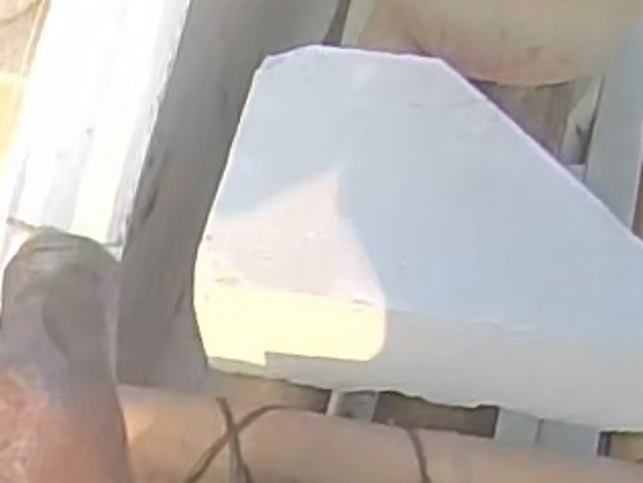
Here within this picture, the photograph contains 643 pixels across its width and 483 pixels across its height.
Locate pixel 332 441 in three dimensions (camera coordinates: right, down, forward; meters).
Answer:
(0.006, 0.115, 0.659)

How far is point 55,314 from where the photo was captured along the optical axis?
21.1 cm

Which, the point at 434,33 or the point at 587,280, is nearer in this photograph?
the point at 587,280

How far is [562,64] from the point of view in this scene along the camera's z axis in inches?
34.13

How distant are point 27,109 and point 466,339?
35.9 centimetres

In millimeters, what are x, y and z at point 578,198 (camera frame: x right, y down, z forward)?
(147, -24, 646)

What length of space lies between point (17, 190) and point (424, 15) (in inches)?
12.66

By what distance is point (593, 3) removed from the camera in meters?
0.79

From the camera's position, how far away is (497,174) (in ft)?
2.22

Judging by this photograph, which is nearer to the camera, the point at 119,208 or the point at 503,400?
the point at 503,400

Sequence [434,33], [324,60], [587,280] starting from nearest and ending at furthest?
[587,280] < [324,60] < [434,33]

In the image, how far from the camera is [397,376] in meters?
0.70

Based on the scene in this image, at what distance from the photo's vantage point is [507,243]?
0.67 metres

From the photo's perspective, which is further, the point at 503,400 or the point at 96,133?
the point at 96,133

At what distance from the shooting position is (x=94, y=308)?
8.65 inches

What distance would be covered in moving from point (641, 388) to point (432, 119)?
8.10 inches

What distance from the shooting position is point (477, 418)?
713mm

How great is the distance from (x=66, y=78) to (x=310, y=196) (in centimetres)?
24.0

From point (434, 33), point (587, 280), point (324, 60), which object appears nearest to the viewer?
point (587, 280)

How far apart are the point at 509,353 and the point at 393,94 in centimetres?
18.0

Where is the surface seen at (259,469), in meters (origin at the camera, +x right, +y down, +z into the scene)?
(-0.035, 0.130, 0.651)

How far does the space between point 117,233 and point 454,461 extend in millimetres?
294

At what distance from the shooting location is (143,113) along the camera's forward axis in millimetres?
801
